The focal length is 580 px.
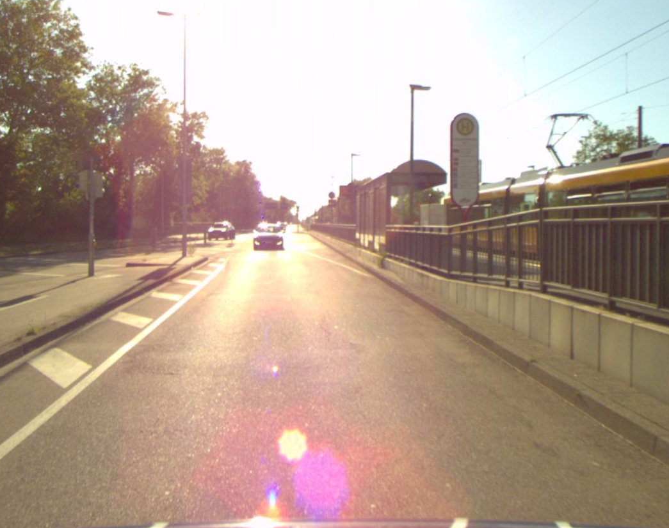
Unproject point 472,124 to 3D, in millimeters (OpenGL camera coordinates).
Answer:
(2471, 2617, -11138)

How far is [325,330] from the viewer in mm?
8987

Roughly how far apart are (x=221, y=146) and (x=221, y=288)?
45.2 m

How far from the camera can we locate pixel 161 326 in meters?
9.28

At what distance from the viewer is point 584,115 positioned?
72.7 ft

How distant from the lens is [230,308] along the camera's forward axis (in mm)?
11312

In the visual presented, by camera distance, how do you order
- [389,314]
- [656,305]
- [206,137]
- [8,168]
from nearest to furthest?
[656,305] → [389,314] → [8,168] → [206,137]

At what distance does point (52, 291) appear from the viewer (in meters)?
13.7

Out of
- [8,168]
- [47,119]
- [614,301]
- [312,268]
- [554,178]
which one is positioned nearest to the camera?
[614,301]

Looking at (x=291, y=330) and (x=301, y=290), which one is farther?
(x=301, y=290)

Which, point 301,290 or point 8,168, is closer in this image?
point 301,290

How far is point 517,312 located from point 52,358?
571cm

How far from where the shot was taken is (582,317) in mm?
6168

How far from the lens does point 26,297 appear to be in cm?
1258

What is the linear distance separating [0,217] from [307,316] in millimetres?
32266

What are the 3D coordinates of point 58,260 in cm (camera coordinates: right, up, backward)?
(-1253, 15, -2483)

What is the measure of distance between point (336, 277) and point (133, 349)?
9939mm

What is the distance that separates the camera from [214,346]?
7.88 m

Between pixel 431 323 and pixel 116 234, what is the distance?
1663 inches

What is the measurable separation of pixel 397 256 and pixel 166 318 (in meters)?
7.90

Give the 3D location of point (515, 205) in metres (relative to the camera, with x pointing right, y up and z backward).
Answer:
(7.22, 2.48, -25.08)

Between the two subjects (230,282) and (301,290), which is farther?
(230,282)

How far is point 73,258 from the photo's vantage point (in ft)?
85.0
